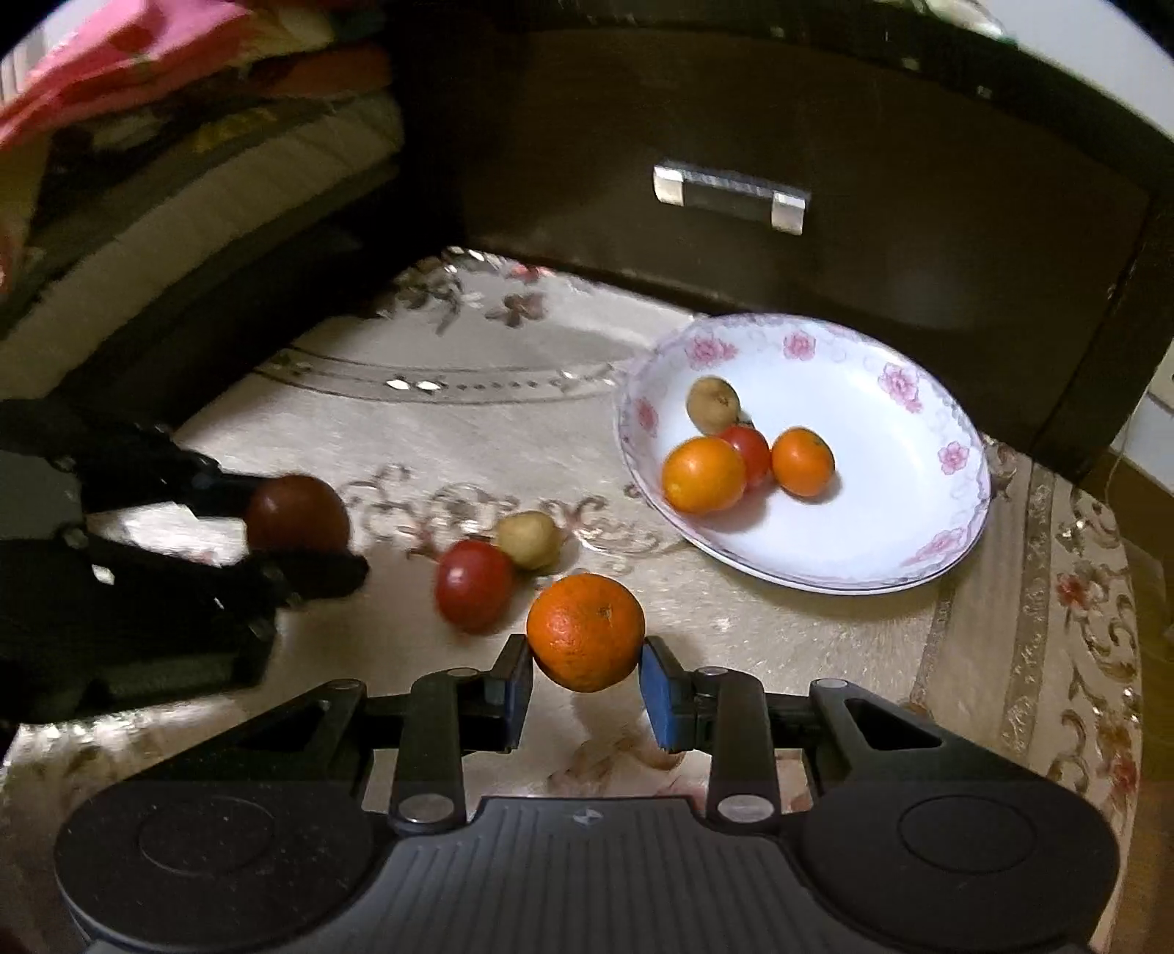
Applying a synthetic depth-of-field filter focused right near the lens, which would lose more detail, the orange at 585,627 or the brown fruit at 711,405?

the brown fruit

If this photo were mirrored by mistake, on which side of the red tomato at 475,574 would the brown fruit at 711,405 appear, left or right?

left

Suppose the red tomato at 475,574 and the orange at 585,627 were aligned directly in front of the lens, one behind the other. Which would hide the other, the orange at 585,627 or the red tomato at 475,574?

the orange

In which direction, leftward or rightward from the camera, would a sideways sweep of the red tomato at 475,574 bring it into contact with the brown fruit at 711,405?

rightward

